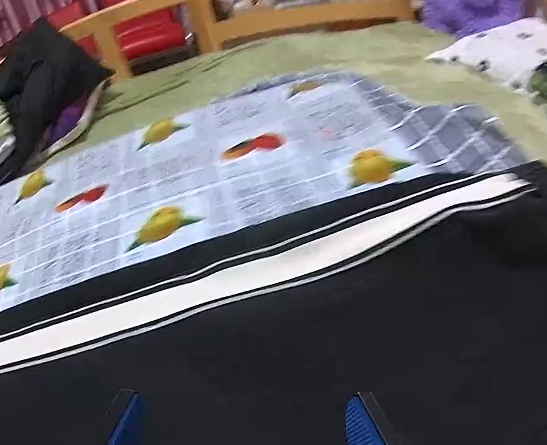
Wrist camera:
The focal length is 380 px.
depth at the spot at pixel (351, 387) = 0.210 m
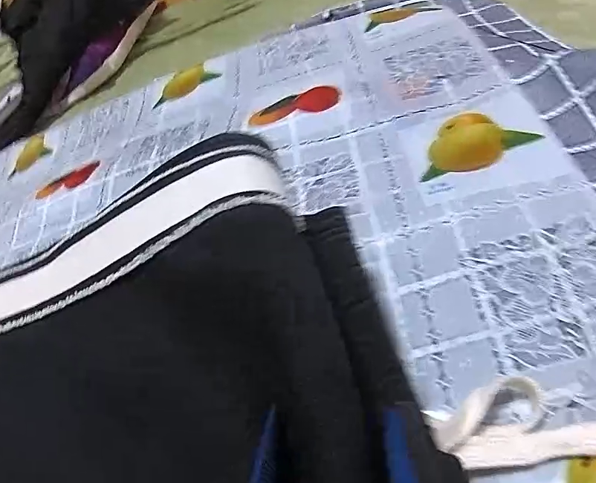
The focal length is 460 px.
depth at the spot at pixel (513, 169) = 0.254 m
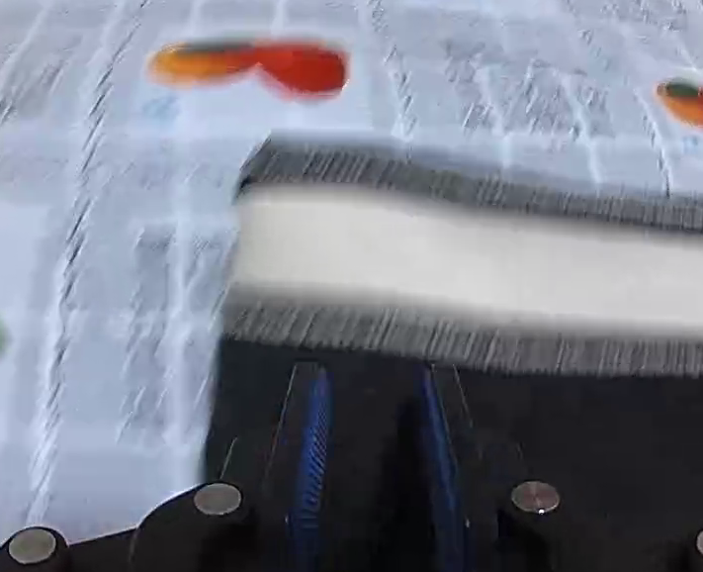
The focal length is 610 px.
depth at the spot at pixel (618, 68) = 0.289 m
